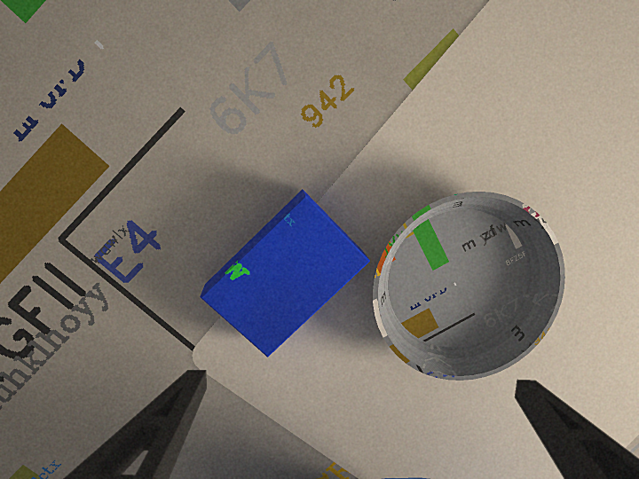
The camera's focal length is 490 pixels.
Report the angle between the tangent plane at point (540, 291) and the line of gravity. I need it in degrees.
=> 30
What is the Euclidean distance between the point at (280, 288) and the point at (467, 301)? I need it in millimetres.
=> 103
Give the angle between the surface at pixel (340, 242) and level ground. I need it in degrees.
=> 0
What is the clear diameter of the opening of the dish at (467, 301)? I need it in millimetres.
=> 95
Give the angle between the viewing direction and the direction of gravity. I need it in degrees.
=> 14
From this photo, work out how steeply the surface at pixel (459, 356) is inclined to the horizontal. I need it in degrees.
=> 60
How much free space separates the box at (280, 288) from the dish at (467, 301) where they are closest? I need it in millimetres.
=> 4
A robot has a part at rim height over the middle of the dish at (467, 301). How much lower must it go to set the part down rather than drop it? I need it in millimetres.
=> 16
